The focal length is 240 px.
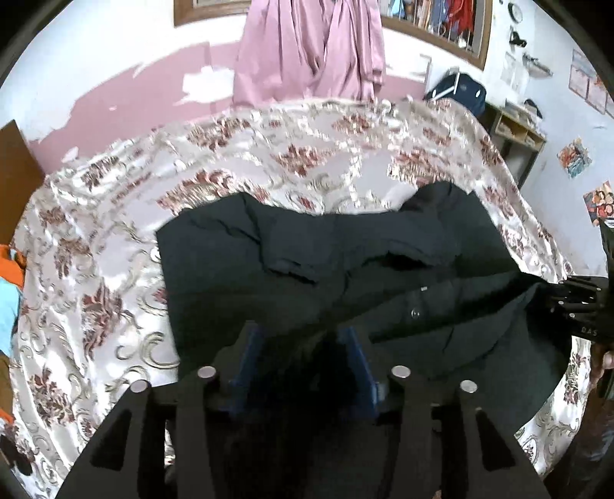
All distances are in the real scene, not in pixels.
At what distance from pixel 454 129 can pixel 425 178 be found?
72.2 centimetres

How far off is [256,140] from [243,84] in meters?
0.424

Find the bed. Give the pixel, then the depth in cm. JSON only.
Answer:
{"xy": [114, 238], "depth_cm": 30.6}

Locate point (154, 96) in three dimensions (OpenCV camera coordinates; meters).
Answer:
(-0.606, -0.695, 0.628)

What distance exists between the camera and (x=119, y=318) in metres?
0.231

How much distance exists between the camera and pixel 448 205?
32.0cm

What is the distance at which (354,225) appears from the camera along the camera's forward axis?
0.265m

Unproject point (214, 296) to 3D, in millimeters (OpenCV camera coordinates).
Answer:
(-83, 28, 208)

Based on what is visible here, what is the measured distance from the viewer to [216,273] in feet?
0.740

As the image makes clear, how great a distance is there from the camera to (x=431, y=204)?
0.321 m

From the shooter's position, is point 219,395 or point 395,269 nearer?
point 219,395

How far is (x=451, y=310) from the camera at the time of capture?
0.177 metres

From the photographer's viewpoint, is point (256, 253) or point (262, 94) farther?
point (262, 94)

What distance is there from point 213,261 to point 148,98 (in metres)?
0.951

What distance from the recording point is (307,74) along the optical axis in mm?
748

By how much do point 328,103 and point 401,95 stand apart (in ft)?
1.557

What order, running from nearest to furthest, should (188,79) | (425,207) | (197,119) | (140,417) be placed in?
(140,417), (425,207), (188,79), (197,119)

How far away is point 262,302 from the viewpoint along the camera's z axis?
211mm
